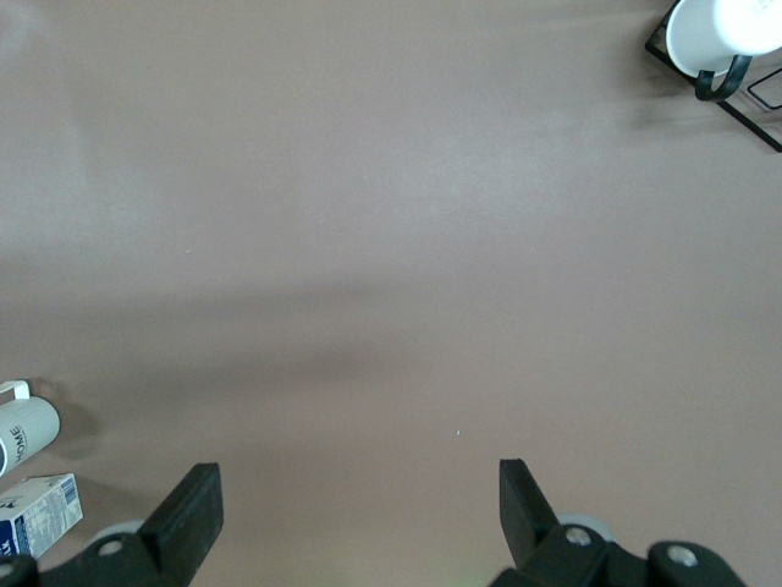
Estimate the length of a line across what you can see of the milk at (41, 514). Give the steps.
Physical size ≈ 10.5 cm
Endpoints: (41, 477), (41, 555)
Size in pixels = 555 - 477 = 78 px
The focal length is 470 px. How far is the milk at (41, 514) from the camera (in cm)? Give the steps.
Distance from the camera = focal length × physical size / size in pixels = 470 × 10.5 / 78 = 63.3 cm
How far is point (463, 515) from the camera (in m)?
0.671
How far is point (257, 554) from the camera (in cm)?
68.7
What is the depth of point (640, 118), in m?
0.583
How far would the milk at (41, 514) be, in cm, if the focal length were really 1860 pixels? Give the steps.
Distance from the camera = focal length × physical size / size in pixels = 1860 × 10.5 / 78 = 250.4 cm
